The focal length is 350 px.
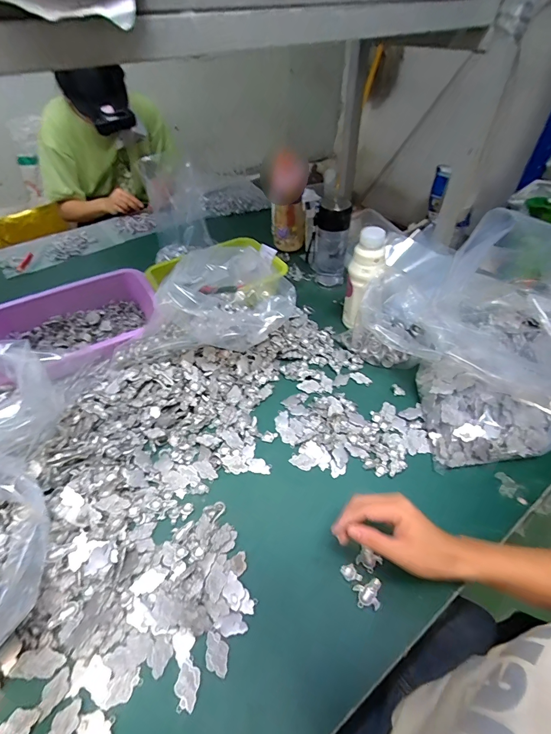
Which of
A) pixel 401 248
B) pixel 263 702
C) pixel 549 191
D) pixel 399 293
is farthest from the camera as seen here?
pixel 549 191

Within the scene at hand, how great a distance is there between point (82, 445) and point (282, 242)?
2.226 ft

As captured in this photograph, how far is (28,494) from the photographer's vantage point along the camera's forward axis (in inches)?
15.62

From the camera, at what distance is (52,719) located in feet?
1.067

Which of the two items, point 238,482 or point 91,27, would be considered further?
point 238,482

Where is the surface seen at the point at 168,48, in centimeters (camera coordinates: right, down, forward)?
(-10.0, -29.8, 32.5)

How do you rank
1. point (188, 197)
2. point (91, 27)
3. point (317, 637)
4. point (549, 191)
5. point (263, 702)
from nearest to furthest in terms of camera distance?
point (91, 27), point (263, 702), point (317, 637), point (188, 197), point (549, 191)

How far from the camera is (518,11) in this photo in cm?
51.7

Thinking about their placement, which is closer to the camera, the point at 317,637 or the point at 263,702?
the point at 263,702

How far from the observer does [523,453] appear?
480 mm

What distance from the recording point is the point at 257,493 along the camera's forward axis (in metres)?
0.473

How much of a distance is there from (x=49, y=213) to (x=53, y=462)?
1312 mm

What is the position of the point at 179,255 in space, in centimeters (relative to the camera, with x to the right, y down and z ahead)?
(-22.7, -26.6, 82.8)

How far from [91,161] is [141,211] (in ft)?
0.759

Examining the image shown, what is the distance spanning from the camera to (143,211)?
1.065 metres

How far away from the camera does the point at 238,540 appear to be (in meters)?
0.430

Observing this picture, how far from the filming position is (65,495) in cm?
43.6

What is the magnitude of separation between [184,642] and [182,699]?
43 mm

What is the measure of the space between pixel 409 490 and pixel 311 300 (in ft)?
1.526

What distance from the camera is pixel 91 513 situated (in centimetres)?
43.5

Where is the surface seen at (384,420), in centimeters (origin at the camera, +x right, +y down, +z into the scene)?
(17.1, 8.5, 54.6)

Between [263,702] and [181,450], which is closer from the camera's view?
[263,702]
